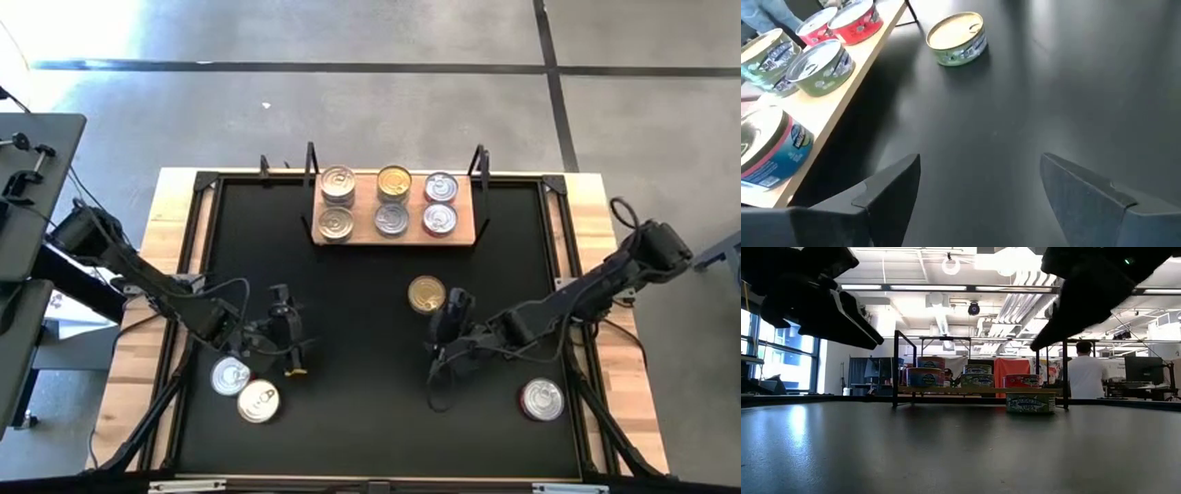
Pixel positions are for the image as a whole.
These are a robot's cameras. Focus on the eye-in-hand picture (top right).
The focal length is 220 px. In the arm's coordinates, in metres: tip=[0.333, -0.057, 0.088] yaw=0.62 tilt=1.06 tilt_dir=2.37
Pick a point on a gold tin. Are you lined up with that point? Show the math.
Gold tin: at (956, 38)
Going straight down, the gripper lands at: (1011, 220)
Offset right in the picture ≈ -0.037 m
Offset up in the picture ≈ 0.232 m
Picture right, in the arm's axes = (cos(yaw), sin(yaw)) = (cos(0.62), sin(0.62)) = (0.814, 0.581)
Picture up, in the arm's axes = (-sin(yaw), cos(yaw)) = (-0.581, 0.814)
Move = offset right × picture right + offset up × picture up = -0.037 × (0.814, 0.581) + 0.232 × (-0.581, 0.814) = (-0.165, 0.167) m
New position = tip + move = (0.333, -0.057) + (-0.165, 0.167) = (0.168, 0.110) m
Length of the move = √((-0.165)² + 0.167²) = 0.235 m
Lined up (within 0.02 m)? 0.235 ≥ 0.02, so no
